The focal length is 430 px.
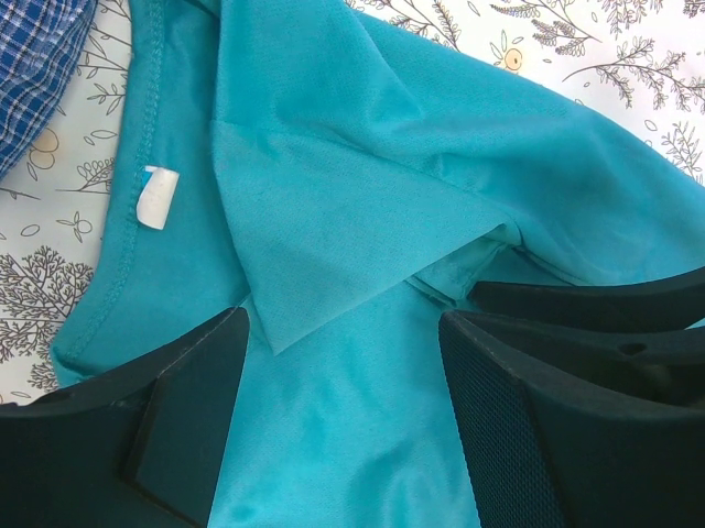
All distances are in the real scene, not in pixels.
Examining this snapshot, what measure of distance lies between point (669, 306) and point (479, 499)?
143mm

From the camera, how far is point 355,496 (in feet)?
0.808

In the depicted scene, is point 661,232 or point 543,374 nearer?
point 543,374

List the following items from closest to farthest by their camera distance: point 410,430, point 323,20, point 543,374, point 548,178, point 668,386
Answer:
point 543,374 < point 668,386 < point 323,20 < point 548,178 < point 410,430

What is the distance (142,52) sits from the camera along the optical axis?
0.566ft

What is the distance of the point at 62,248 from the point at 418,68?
17.3cm

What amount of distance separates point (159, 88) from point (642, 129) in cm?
26.7

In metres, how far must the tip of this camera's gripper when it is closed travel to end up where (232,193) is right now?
0.071

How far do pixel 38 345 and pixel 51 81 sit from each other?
0.112 meters

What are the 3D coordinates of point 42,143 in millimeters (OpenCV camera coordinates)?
(-120, -50, 170)

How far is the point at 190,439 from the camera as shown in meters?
0.099

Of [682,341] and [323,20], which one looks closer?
[682,341]

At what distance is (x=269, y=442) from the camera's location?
22.1cm

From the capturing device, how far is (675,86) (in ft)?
0.836

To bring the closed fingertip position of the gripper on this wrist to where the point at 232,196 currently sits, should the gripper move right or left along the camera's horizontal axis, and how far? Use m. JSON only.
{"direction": "left", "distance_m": 0.044}

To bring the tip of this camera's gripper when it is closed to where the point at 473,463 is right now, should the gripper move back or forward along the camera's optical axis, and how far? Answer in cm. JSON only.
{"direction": "back", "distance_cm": 3.9}

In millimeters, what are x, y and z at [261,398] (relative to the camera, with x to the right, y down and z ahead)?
(-42, 66, 219)

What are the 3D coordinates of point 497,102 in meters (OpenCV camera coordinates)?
(0.072, -0.078, 0.203)

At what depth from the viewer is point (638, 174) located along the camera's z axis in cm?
23.6

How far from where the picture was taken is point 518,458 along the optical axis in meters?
0.082

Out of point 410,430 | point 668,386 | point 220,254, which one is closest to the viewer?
point 668,386

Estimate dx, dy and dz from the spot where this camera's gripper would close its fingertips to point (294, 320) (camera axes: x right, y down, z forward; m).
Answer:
(-0.021, 0.006, 0.047)

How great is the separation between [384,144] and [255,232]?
0.067 meters

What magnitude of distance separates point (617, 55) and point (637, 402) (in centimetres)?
24.0

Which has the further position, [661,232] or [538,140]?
[661,232]

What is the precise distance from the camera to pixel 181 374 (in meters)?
0.093

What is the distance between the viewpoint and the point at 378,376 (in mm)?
237
